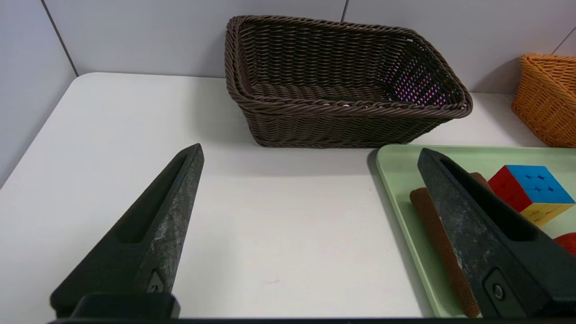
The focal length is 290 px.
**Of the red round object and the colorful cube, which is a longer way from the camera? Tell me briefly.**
I think the colorful cube.

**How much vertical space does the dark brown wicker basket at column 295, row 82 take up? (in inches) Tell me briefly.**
Its top is 4.1 in up.

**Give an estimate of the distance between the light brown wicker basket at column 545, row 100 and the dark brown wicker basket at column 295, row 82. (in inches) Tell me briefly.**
The distance is about 16.0 in.

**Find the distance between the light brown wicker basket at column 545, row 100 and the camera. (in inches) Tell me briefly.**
Estimated at 18.3 in.

